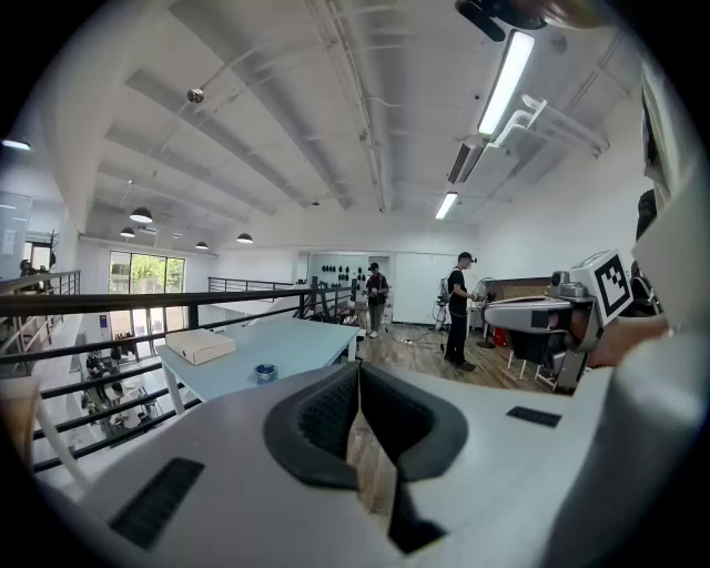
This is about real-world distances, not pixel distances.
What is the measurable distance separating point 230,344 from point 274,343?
0.874ft

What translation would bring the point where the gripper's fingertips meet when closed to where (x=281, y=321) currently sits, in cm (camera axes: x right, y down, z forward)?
(-68.6, 29.9, 131.9)

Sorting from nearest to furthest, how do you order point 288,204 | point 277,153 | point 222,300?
point 222,300 → point 277,153 → point 288,204

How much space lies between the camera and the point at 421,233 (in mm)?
4632

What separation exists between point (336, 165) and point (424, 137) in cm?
186.8

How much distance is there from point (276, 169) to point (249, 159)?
71.7 cm

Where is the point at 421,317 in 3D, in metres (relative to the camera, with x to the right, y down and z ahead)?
(1.904, 1.030, 4.636)

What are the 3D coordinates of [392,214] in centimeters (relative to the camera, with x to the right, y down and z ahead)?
(110.8, -207.4, 481.4)

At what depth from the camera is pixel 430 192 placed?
11.655 feet

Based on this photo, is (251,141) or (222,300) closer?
(222,300)

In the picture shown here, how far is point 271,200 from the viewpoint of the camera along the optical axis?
4745 mm

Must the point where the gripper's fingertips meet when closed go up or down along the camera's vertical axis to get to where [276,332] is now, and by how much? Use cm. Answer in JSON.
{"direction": "down", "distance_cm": 30.1}

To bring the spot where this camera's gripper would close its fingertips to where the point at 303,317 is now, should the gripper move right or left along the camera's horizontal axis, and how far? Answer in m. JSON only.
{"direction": "left", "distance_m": 0.702}

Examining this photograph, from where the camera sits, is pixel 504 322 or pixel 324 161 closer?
pixel 504 322

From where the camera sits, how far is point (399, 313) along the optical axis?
4.82m

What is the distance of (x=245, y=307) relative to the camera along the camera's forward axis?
5.75 meters

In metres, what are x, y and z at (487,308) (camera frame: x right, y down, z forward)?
(0.158, 0.032, 0.169)

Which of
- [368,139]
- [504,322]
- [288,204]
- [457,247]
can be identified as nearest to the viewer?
[504,322]

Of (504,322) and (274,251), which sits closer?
(504,322)

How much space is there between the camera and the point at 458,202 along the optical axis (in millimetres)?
2838

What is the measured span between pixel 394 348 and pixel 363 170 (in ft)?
12.08

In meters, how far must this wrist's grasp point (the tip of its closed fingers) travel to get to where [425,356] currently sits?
2.90

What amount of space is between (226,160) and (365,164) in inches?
123.38

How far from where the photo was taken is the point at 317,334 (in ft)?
3.82

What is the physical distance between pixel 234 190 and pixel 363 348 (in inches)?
210.23

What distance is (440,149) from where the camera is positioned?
7.236 feet

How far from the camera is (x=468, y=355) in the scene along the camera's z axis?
8.049 ft
